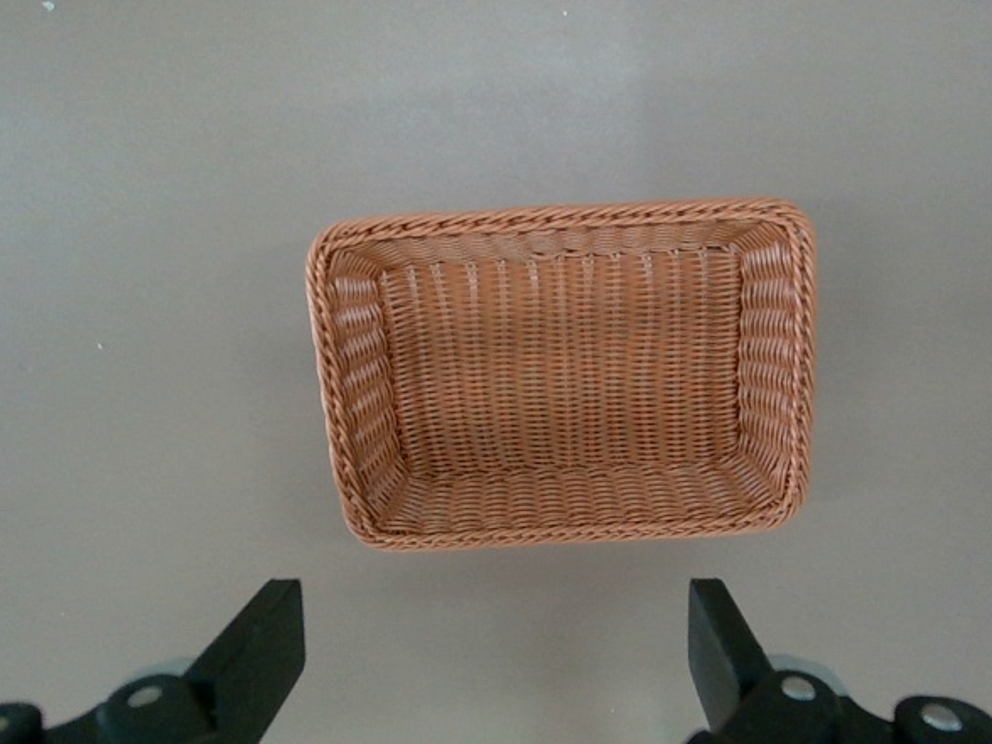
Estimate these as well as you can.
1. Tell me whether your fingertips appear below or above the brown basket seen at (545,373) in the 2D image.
In the 2D image, the fingertips are below the brown basket seen at (545,373).
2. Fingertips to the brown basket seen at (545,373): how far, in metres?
Something like 0.352m.
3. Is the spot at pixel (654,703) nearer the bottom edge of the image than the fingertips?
Yes.
